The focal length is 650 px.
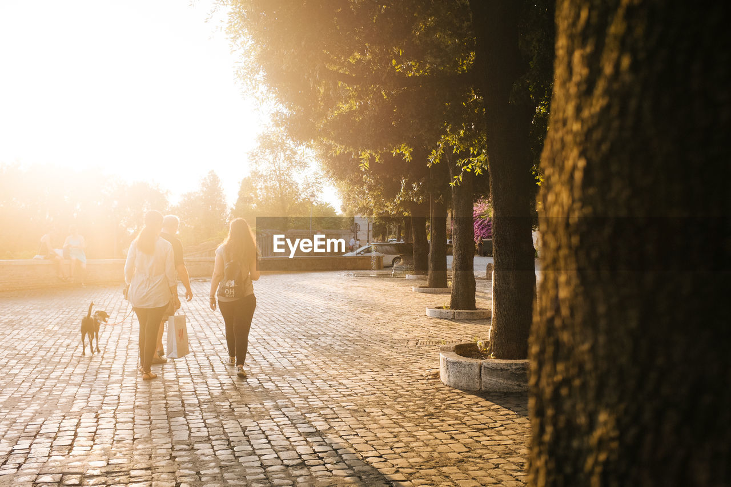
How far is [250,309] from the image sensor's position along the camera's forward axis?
7965mm

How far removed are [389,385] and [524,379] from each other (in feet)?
4.79

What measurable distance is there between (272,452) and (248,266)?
11.4 feet

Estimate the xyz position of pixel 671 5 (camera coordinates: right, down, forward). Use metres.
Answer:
(0.71, -0.55, 1.52)

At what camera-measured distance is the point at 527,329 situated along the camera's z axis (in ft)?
24.5

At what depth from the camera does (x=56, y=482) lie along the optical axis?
13.8ft

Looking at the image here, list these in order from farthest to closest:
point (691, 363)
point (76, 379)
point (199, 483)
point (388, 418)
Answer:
point (76, 379) → point (388, 418) → point (199, 483) → point (691, 363)

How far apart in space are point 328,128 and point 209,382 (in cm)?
604

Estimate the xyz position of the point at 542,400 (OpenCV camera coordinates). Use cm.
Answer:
(51, 45, 187)

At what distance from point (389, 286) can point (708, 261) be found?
68.9 feet

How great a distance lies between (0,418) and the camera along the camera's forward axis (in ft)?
18.8

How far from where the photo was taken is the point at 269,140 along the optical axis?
3641 centimetres

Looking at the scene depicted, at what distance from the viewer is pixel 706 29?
1483 mm

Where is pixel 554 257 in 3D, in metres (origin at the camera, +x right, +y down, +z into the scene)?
(0.53, 0.04, 1.83)

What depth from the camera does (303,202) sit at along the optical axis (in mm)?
54688

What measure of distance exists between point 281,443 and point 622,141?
13.6 feet

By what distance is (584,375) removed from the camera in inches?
67.3

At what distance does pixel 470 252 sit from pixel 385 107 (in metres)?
4.30

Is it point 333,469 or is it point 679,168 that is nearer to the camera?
point 679,168

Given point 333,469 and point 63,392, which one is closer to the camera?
point 333,469

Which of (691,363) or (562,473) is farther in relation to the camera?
(562,473)

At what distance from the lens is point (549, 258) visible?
1867 millimetres

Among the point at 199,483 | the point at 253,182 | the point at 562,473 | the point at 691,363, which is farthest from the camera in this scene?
the point at 253,182
